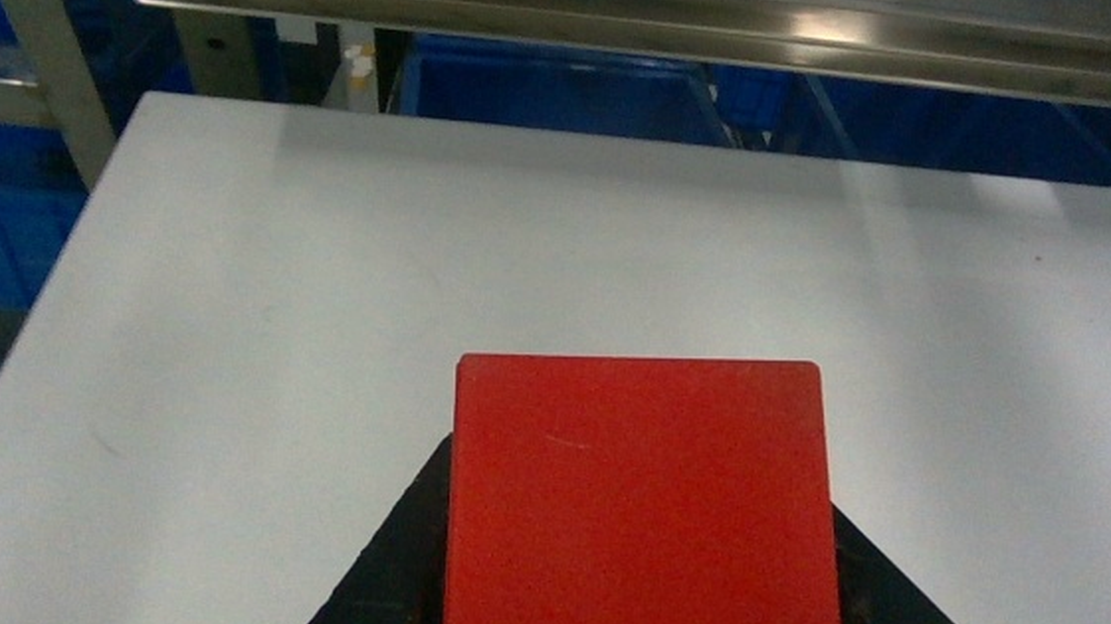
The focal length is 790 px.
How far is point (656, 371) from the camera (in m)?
0.076
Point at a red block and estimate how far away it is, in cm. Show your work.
Location: (644, 597)
Edges: (450, 550), (834, 550)
Apparent span = 834 - 450 = 384 px
Actual span: about 3.5 cm
Distance from the camera = focal length * actual span / apparent span = 790 * 3.5 / 384 = 7.2 cm
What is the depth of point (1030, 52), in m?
0.360
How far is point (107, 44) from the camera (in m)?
0.488
